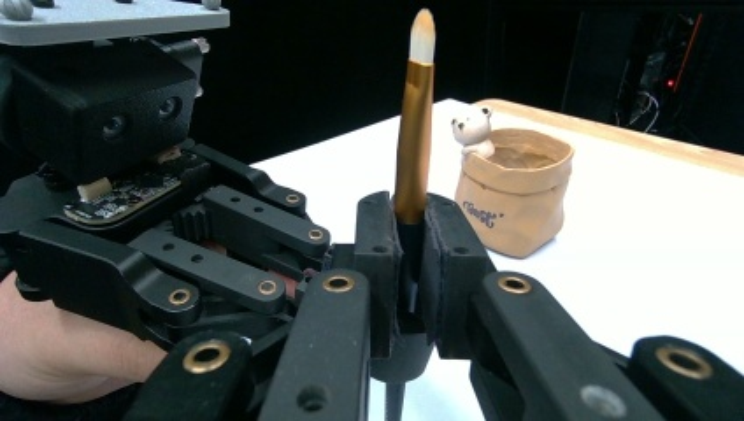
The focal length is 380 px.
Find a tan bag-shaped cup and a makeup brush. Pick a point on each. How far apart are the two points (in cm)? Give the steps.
Tan bag-shaped cup: at (513, 185), depth ≈ 25.7 cm
Makeup brush: at (414, 135), depth ≈ 8.8 cm
Gap in the image plane ≈ 8.6 cm
Depth gap = 25.7 - 8.8 = 16.9 cm
Distance = sqrt(gap in the image plane^2 + depth gap^2) = sqrt(8.6^2 + 16.9^2) = 19.0 cm
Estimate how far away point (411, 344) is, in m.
0.096
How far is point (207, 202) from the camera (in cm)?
13.4
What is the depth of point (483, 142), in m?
0.277
